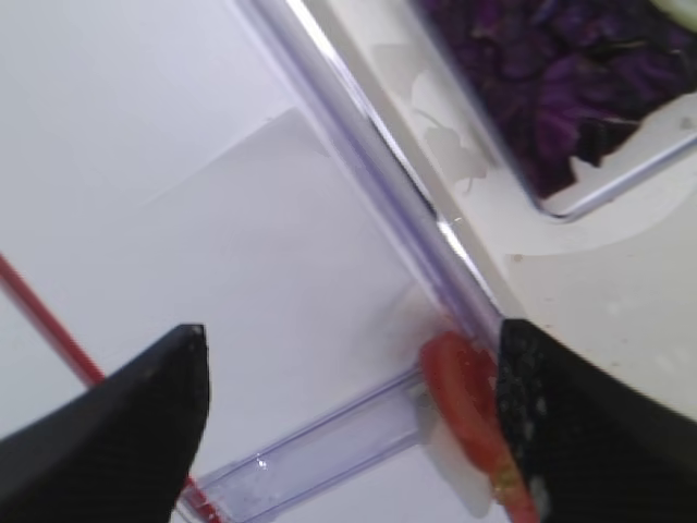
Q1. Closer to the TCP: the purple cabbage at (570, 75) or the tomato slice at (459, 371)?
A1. The tomato slice.

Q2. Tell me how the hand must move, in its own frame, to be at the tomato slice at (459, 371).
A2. Right: 40 mm, down: 48 mm, forward: 62 mm.

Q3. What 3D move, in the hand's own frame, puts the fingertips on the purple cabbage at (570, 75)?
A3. Right: 77 mm, up: 54 mm, forward: 91 mm.

